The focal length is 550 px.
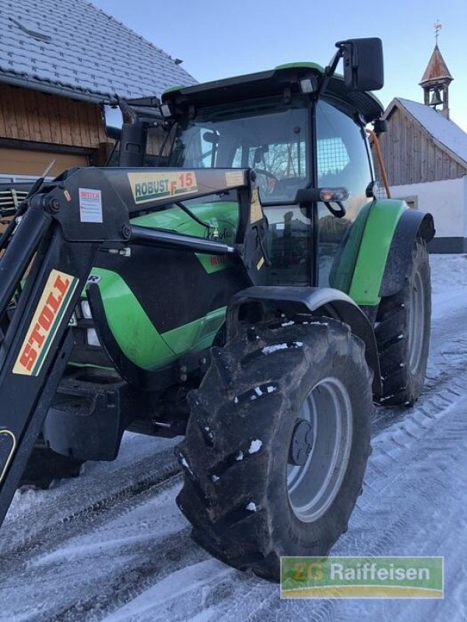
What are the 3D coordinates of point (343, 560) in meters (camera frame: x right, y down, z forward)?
(0.47, 1.06, 2.34)

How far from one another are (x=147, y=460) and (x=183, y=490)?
4.33 ft

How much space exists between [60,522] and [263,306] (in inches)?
56.5

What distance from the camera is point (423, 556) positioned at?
233 cm

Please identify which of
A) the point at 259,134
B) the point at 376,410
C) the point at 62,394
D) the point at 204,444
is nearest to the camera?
the point at 204,444

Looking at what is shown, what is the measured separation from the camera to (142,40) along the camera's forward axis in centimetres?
1096

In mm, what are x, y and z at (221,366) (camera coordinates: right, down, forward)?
(-46, 213, 2113)

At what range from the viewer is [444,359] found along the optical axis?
210 inches

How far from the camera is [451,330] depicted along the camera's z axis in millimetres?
6707

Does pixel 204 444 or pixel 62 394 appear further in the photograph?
pixel 62 394

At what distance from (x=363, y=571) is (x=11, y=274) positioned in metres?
1.80

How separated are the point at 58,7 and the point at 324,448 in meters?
9.88

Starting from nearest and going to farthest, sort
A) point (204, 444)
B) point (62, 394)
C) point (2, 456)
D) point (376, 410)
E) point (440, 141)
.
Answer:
point (2, 456) < point (204, 444) < point (62, 394) < point (376, 410) < point (440, 141)

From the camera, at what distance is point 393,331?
3682mm

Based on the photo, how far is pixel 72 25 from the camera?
362 inches

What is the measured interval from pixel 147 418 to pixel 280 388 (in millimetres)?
831

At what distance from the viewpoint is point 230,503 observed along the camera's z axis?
1964mm

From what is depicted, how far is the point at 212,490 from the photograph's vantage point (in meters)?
1.98

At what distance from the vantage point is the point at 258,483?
1938mm

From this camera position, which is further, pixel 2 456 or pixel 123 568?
pixel 123 568

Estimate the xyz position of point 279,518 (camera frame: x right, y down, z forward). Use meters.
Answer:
(0.17, 0.76, 2.02)

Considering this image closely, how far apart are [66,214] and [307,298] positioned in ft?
3.41

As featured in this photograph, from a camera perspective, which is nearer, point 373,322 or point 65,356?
point 65,356
